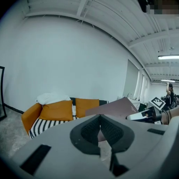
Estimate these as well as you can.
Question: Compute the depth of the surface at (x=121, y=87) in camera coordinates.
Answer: 1.676 metres

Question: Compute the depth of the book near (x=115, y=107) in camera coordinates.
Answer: 0.221 metres

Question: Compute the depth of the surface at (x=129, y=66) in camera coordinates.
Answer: 1.838 metres

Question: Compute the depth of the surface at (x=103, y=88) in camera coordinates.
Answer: 1.392 metres

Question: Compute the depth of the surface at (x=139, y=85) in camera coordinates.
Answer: 2.320 metres

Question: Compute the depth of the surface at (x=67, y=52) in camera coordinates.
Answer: 0.992 metres

